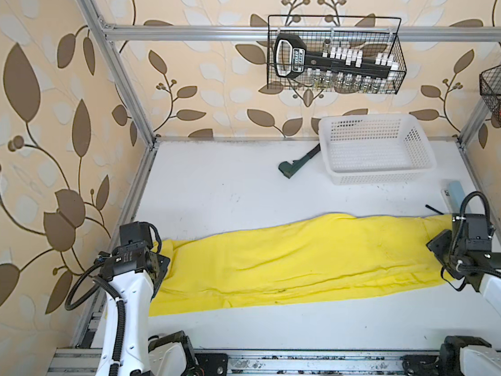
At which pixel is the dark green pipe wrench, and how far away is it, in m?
(288, 169), 1.128 m
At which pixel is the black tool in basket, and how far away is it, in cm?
(293, 58), 86.6 cm
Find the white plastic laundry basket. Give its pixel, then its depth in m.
(374, 149), 1.207 m
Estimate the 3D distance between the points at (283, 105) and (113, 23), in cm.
56.0
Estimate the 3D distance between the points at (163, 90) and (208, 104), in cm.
15.5
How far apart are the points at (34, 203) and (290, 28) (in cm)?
76.5
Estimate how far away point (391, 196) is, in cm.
107.1
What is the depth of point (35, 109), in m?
0.718
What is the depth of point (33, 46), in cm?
71.5
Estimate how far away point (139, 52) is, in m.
1.005
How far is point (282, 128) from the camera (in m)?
1.240
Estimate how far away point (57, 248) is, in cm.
78.1
